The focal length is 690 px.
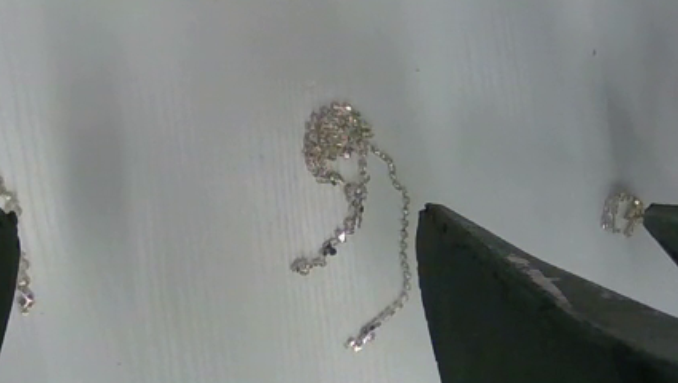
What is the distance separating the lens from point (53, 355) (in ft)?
0.941

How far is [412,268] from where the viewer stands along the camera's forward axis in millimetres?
337

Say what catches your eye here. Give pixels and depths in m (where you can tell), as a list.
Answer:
- long thin silver chain [350,216]
- flat white table [174,40]: 0.288 m

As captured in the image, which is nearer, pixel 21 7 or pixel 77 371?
pixel 21 7

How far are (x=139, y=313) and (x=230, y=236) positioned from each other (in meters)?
0.052

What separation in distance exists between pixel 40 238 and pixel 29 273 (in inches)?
0.62

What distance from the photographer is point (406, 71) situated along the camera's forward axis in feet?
1.064

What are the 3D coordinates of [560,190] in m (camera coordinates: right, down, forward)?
(0.105, -0.001, 0.357)

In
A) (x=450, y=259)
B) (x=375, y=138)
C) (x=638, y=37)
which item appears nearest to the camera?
(x=450, y=259)

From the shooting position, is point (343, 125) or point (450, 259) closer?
point (450, 259)

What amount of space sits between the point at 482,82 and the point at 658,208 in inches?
3.66

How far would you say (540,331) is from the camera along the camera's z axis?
99mm

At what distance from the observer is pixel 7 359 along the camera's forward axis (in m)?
0.280

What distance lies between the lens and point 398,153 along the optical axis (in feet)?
1.075

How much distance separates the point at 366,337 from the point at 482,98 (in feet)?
0.410

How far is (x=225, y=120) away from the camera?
299 mm

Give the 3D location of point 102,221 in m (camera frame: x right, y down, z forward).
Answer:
(-0.102, 0.013, 0.287)

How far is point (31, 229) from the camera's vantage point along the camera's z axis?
0.910ft
